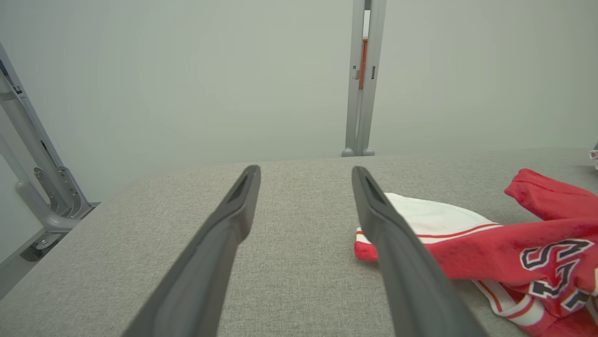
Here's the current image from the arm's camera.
From the camera, the point at (451, 57) is more distant than the point at (392, 168) by nine inches.
The point at (434, 158) is at a depth of eighteen inches.
The picture puts the point at (183, 224) at a depth of twelve inches.
Between the point at (182, 69) and the point at (274, 181), the one more in the foreground is the point at (274, 181).
In camera coordinates, the point at (442, 148) has a depth of thirty inches.
Taking depth into account, the point at (182, 69) and the point at (451, 57) are thirty inches apart.
